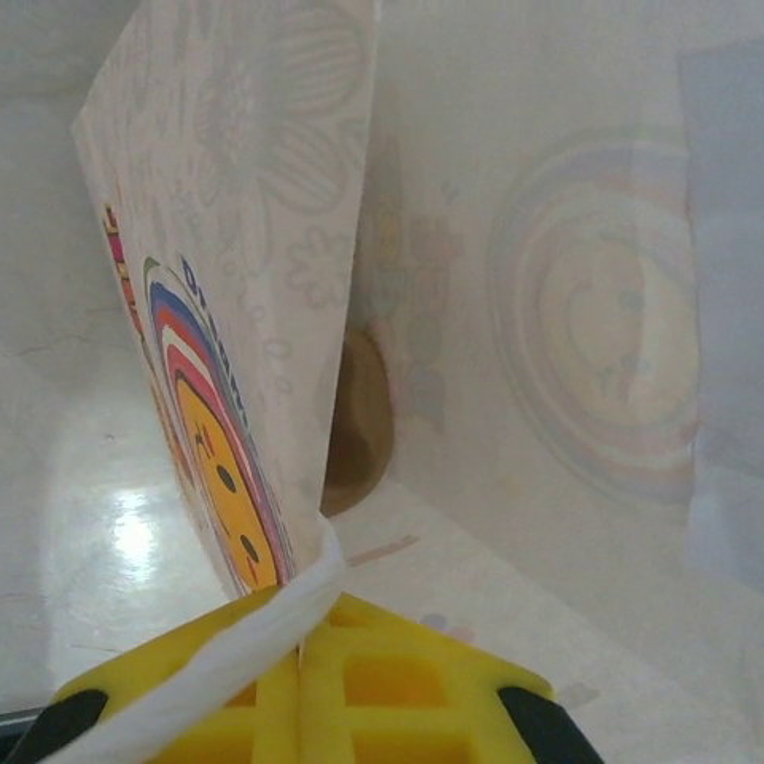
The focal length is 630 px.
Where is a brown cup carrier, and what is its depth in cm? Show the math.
Location: (360, 446)
Endpoints: (353, 505), (374, 344)
Span in the image = sqrt((374 - 353)**2 + (505 - 344)**2) = 162 px
Real span ~ 5.8 cm
Distance = focal length * real span / span in the image = 630 * 5.8 / 162 = 22.6 cm
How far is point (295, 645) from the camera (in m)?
0.071
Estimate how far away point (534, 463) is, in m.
0.200
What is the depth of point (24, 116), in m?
0.296
